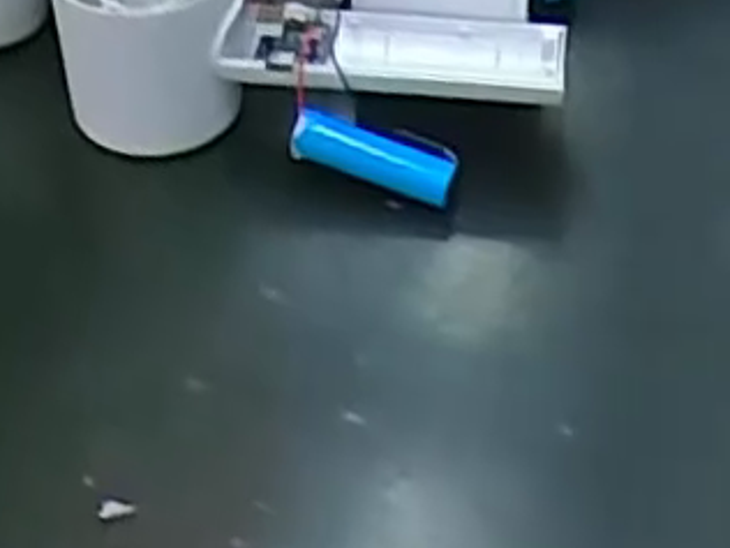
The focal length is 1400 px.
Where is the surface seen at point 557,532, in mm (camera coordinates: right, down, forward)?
(46, 62, 340)

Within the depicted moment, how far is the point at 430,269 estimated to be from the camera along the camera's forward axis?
406 mm

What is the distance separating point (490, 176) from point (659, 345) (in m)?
0.074

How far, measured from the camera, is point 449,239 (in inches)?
16.44

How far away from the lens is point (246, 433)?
0.359 meters

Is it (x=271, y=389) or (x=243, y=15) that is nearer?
(x=271, y=389)

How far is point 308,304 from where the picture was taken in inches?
15.57

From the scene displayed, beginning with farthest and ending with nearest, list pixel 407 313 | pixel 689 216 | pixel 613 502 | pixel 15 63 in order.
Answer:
1. pixel 15 63
2. pixel 689 216
3. pixel 407 313
4. pixel 613 502

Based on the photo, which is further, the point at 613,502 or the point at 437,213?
the point at 437,213

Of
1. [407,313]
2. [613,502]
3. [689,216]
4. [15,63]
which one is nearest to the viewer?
[613,502]

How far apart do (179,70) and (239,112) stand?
3.7 cm

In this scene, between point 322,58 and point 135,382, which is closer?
point 135,382

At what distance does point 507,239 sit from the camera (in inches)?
16.42

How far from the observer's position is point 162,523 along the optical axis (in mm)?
338

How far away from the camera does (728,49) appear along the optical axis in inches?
19.02

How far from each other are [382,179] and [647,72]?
113 millimetres

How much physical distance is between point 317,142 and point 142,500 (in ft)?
0.426

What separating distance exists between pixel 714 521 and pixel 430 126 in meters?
0.150

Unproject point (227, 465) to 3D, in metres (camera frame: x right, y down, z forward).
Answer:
(-0.035, 0.048, 0.352)

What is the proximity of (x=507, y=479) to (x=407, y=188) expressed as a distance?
0.107 meters

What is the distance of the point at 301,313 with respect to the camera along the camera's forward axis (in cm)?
39.3

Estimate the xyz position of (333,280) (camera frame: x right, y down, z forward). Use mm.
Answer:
(-9, 2, 403)

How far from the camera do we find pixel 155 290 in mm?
406
